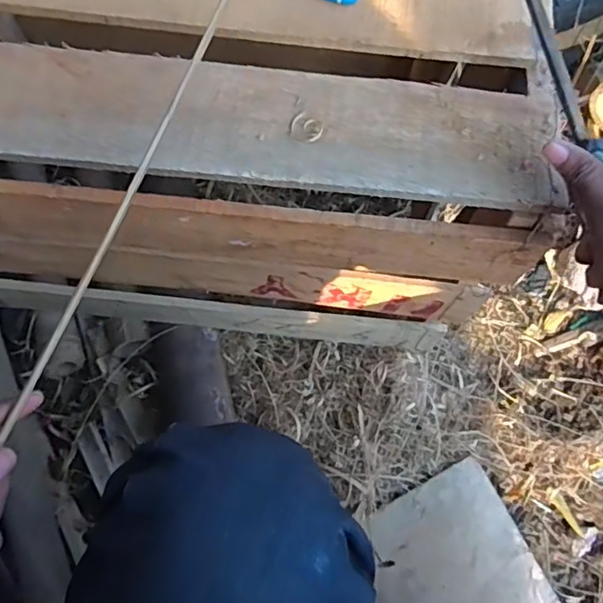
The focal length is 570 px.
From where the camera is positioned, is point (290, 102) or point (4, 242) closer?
point (290, 102)

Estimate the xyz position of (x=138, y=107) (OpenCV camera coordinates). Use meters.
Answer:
(-0.107, -0.128, 0.375)

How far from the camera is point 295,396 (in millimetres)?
685

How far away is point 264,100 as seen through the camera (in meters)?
0.38

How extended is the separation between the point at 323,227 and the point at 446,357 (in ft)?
1.33

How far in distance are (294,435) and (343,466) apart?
0.219ft

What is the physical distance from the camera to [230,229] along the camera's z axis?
401 millimetres

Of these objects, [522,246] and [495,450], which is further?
[495,450]

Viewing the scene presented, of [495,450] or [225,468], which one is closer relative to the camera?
[225,468]

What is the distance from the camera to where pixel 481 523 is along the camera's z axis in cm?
67.1

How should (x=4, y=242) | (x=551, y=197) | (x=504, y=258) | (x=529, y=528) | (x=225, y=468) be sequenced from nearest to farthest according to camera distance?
(x=225, y=468), (x=551, y=197), (x=504, y=258), (x=4, y=242), (x=529, y=528)

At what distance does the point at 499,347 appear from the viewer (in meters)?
0.74

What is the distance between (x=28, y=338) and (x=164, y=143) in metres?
0.45

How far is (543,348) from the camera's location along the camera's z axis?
743 millimetres

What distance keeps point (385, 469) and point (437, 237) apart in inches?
15.17

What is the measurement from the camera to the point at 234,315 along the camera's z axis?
62.6 cm

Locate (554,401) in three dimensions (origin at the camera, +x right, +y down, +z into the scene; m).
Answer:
(0.325, 0.127, 0.727)

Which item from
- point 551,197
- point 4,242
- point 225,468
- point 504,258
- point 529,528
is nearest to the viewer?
point 225,468

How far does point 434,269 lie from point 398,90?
0.14m

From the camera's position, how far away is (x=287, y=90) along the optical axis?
38.0 cm

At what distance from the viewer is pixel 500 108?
379mm

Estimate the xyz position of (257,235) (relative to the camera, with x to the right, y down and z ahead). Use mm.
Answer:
(-31, -48, 410)

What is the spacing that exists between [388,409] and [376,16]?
43.0cm
